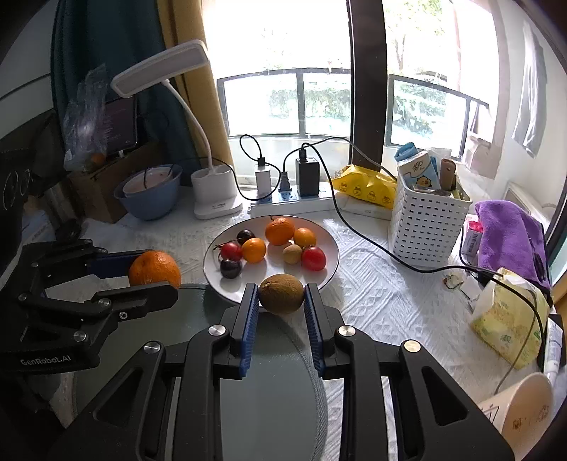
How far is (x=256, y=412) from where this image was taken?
144mm

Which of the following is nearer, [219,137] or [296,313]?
[296,313]

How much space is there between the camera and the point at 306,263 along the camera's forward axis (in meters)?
0.27

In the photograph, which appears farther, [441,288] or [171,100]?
[171,100]

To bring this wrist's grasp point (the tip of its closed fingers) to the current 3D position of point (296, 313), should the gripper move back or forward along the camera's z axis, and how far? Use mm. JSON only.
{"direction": "forward", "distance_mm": 107}

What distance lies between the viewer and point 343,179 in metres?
0.38

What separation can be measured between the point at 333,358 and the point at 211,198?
41.3cm

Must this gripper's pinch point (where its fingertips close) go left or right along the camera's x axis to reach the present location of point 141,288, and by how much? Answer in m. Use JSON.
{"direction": "left", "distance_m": 0.080}

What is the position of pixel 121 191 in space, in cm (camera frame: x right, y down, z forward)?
(-34.5, -8.7, 37.7)

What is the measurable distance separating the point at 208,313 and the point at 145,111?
1.833 ft

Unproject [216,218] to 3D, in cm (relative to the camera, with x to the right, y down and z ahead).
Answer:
(-12.3, -2.4, 40.7)

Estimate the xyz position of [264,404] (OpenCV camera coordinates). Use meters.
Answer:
(-0.014, 0.156, 0.152)

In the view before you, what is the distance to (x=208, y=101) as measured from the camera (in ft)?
1.16

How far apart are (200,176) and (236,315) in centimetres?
40.7

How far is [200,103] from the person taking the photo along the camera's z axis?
1.160ft

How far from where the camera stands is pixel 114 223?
0.41m

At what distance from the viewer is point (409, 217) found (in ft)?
0.78

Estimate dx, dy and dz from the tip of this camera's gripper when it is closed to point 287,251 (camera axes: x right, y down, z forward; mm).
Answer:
(8, -10, 153)

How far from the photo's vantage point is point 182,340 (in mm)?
207

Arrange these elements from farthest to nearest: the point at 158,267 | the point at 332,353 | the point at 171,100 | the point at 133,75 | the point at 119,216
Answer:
the point at 119,216, the point at 171,100, the point at 133,75, the point at 158,267, the point at 332,353

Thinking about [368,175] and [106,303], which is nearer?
[106,303]

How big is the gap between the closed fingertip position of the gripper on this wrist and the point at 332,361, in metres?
0.07

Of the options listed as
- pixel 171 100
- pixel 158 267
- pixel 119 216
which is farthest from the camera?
pixel 119 216

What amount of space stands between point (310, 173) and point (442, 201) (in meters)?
0.23

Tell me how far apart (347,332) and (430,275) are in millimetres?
254

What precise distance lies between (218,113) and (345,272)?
0.37m

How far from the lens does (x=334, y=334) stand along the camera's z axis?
7.7cm
